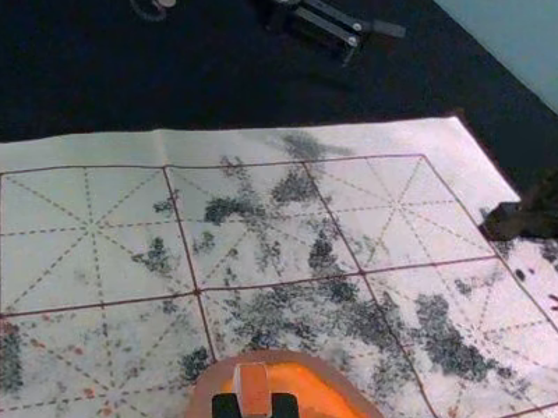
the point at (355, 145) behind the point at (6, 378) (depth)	7 inches
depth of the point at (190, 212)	13 inches
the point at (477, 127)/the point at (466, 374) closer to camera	the point at (466, 374)
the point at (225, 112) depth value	16 inches
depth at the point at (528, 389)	11 inches
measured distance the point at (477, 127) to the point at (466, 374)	10 inches
